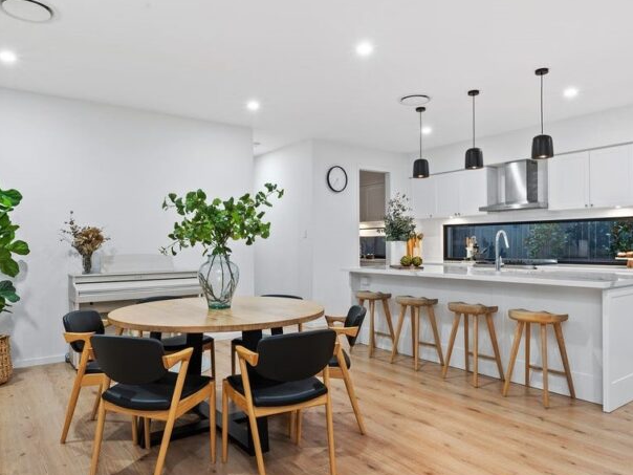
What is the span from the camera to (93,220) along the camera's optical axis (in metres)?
5.08

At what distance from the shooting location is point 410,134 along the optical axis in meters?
6.81

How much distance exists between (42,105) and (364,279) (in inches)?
148

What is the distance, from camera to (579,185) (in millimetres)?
5978

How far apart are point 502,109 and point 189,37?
11.8ft

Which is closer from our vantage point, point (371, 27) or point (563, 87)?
point (371, 27)

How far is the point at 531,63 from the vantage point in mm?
4247

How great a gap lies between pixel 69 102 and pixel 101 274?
1812mm

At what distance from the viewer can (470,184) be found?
717cm

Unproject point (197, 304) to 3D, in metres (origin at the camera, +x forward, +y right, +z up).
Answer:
(3.43, -0.82, -0.46)

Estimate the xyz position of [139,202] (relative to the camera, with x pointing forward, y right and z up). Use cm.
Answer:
(539, -193, 38)

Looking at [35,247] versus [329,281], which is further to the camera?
[329,281]

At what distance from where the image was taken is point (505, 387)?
3.88m

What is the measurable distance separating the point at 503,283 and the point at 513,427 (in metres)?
1.36

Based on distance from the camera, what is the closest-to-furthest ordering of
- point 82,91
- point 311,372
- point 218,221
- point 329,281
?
point 311,372
point 218,221
point 82,91
point 329,281

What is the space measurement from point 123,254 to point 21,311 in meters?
1.08

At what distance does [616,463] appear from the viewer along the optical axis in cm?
281

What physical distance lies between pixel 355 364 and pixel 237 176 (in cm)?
272

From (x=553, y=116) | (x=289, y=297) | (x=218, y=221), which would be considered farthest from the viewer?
(x=553, y=116)

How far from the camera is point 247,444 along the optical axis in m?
2.86

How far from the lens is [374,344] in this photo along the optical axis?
538 centimetres

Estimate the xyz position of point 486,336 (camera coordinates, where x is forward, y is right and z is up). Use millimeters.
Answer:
(4432, 1484, -858)

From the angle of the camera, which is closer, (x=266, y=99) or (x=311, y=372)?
(x=311, y=372)
